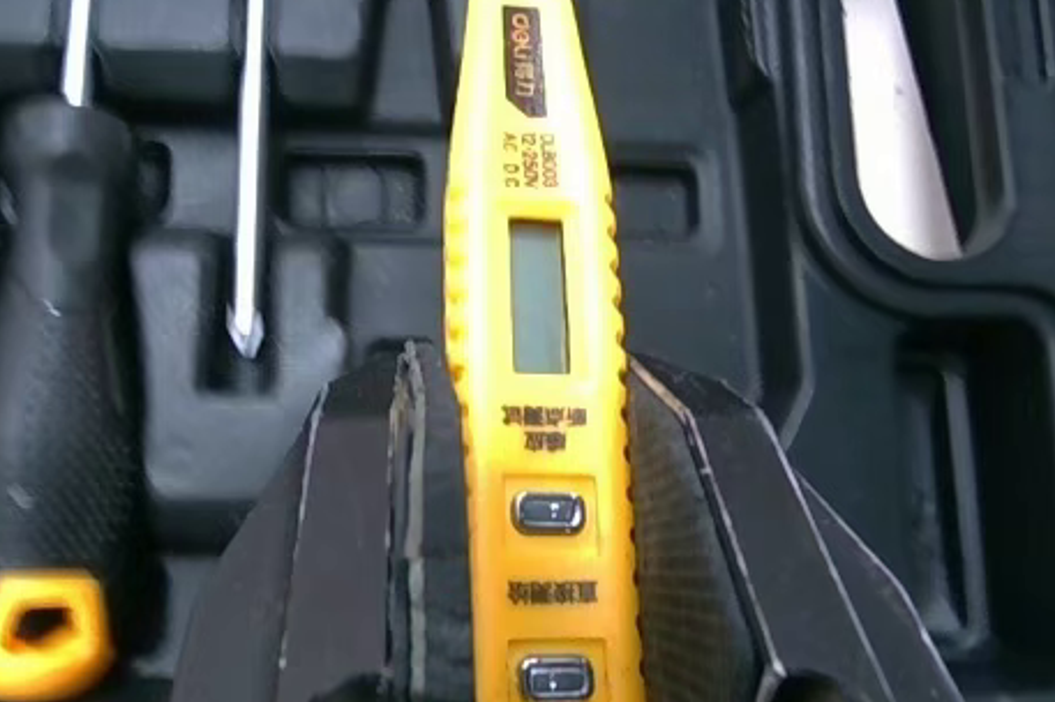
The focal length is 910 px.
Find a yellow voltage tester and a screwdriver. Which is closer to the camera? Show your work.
Yellow voltage tester: at (532, 289), depth: about 9.4 cm
Screwdriver: at (45, 451), depth: about 12.6 cm
Compare the depths: 9.4 < 12.6
Closer to the camera: yellow voltage tester
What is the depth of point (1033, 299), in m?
0.143
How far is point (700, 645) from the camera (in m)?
0.066
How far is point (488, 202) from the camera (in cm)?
9.8
